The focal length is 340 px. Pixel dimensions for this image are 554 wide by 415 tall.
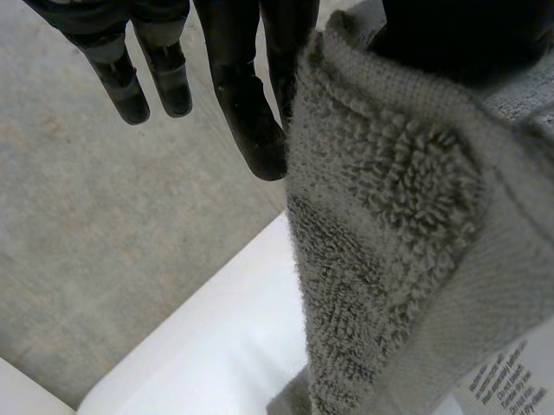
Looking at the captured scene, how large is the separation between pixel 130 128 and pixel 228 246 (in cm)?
31.1

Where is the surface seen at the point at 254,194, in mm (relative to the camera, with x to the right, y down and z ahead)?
(-52, -35, 765)

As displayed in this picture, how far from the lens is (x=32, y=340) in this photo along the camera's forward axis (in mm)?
604

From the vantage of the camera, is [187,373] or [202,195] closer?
[187,373]

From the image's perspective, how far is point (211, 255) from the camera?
0.732m

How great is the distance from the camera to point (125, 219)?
65.3 cm

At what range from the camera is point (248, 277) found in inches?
24.49

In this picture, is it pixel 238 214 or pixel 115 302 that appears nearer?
pixel 115 302

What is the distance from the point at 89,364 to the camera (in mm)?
646

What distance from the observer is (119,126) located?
0.633 m

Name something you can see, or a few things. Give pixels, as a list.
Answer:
- care label [506, 380]

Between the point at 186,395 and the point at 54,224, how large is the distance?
0.389 metres

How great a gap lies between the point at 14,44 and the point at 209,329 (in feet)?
1.861

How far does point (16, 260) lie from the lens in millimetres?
583

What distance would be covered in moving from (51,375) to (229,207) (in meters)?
0.459

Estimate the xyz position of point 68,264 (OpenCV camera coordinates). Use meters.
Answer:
(-0.383, 0.100, 0.618)

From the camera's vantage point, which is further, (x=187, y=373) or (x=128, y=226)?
(x=128, y=226)

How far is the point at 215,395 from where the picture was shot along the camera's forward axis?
416 millimetres
